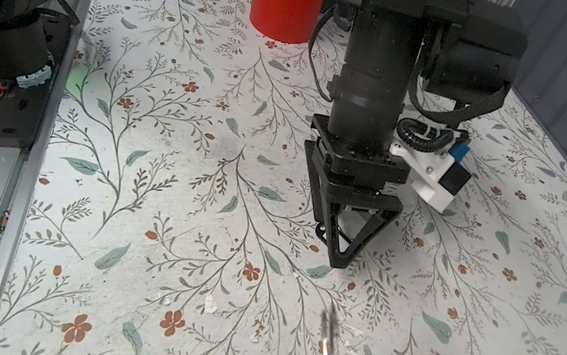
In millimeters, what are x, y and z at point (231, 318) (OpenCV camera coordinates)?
(-40, 106, 339)

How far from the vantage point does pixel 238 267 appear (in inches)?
14.56

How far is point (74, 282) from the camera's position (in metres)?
0.335

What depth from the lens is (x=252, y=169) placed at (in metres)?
0.447

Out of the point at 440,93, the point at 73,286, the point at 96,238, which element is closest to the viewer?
the point at 440,93

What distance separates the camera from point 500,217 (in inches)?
18.89

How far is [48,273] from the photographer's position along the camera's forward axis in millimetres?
336

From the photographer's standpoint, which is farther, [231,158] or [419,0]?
[231,158]

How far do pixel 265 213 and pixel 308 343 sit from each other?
0.416ft

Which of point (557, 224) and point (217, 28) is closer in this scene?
point (557, 224)

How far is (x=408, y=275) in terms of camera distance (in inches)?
15.68

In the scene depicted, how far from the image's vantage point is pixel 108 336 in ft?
1.032

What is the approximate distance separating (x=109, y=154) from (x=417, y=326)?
1.089 feet

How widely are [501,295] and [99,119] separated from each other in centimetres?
45.5

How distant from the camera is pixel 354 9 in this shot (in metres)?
0.299

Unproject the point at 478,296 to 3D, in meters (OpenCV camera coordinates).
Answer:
(0.204, 0.115, 0.399)

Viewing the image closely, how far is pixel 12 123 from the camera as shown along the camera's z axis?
0.413 meters

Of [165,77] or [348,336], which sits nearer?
[348,336]

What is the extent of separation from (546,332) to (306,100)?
37.8cm

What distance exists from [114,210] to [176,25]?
12.20 inches

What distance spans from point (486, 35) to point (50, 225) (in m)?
0.366

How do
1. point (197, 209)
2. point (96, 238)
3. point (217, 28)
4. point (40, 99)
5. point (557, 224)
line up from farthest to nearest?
point (217, 28) > point (557, 224) > point (40, 99) > point (197, 209) > point (96, 238)

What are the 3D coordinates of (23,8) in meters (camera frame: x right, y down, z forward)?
(-0.224, -0.140, 0.387)
